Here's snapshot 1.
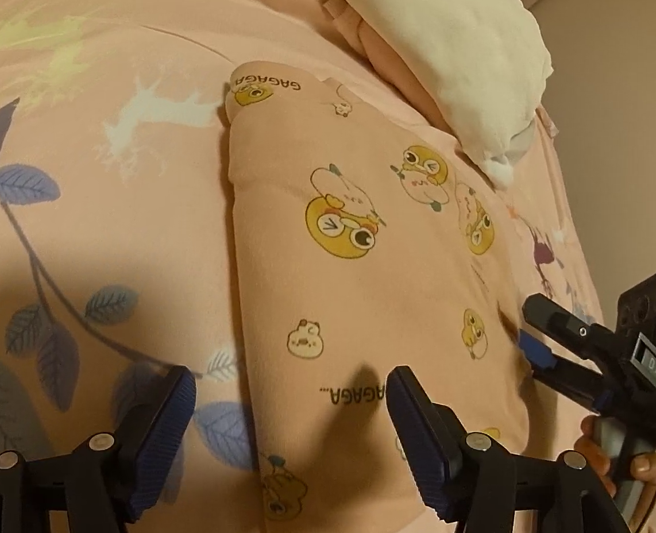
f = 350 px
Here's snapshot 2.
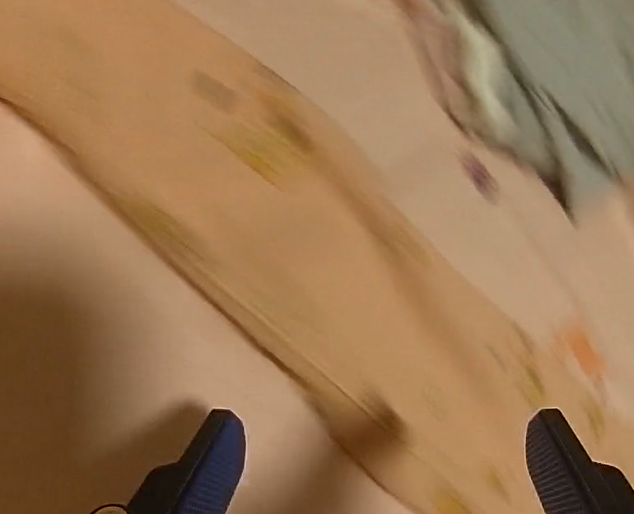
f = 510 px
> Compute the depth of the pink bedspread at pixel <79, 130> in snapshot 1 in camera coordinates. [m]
0.107
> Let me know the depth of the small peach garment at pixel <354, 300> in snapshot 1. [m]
0.125
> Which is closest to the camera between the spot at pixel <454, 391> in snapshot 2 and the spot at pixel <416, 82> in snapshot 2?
spot at pixel <454, 391> in snapshot 2
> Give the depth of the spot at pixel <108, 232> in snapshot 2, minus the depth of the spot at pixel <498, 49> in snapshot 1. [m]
-0.140
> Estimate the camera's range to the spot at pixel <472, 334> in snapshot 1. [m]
0.158
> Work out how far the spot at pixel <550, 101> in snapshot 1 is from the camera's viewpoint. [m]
0.851
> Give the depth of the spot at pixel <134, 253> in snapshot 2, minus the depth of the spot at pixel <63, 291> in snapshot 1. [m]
0.042
